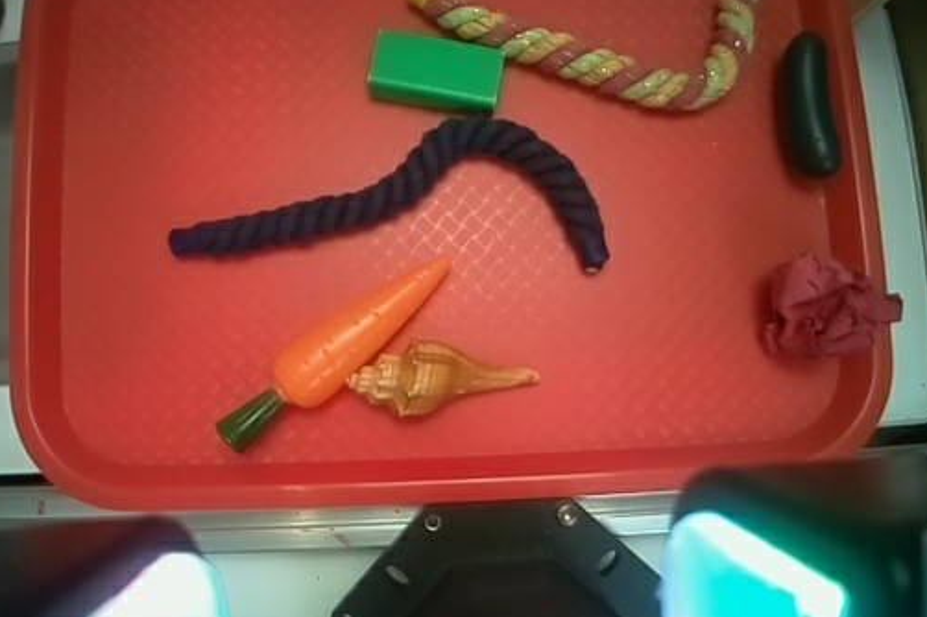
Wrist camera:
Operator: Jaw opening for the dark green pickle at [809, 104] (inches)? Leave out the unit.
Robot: 0.9
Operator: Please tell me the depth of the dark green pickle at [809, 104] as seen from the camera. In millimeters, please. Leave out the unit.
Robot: 282
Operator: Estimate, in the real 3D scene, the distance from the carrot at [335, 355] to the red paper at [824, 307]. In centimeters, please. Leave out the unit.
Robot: 21.5
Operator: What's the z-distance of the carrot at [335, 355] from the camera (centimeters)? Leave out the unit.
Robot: 26.5
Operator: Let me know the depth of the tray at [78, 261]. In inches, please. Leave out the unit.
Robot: 11.3
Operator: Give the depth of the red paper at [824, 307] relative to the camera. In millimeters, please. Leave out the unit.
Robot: 260
